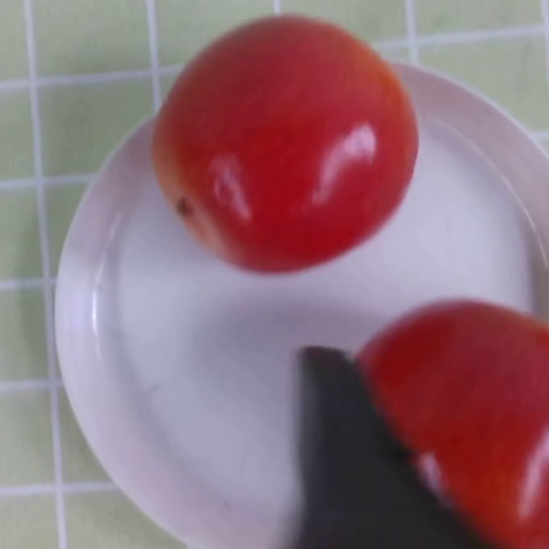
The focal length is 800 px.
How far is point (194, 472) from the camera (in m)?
0.294
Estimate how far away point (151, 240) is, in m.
0.302
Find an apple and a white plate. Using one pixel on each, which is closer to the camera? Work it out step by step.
Apple: at (284, 147), depth ≈ 21.7 cm
White plate: at (175, 342), depth ≈ 29.9 cm
Compare the depths: 21.7 < 29.9
Answer: apple
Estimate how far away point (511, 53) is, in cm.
29.3
